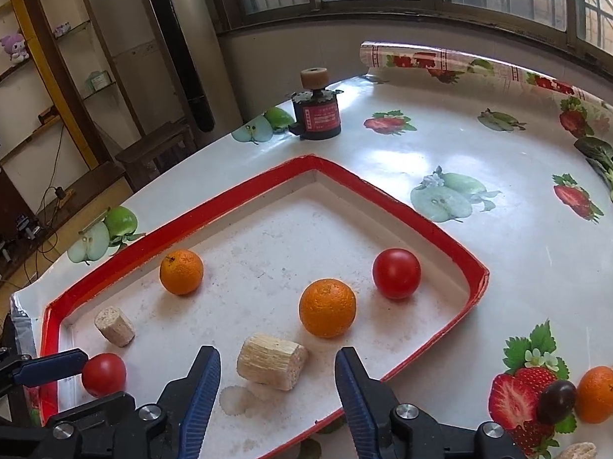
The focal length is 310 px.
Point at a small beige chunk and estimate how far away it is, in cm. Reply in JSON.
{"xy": [268, 360], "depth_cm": 15.6}
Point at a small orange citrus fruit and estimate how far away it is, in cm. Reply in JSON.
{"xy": [326, 309], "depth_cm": 16.7}
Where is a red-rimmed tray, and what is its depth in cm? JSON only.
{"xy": [305, 221], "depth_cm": 25.9}
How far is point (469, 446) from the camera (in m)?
0.063
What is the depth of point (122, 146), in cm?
174.9
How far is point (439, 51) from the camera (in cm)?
34.8
